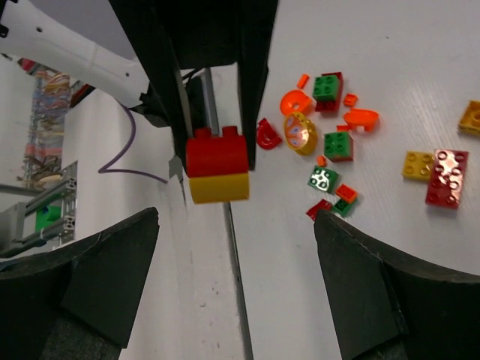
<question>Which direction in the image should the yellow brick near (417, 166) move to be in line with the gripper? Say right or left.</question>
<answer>Left</answer>
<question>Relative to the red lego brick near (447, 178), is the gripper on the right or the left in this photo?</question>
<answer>Left</answer>
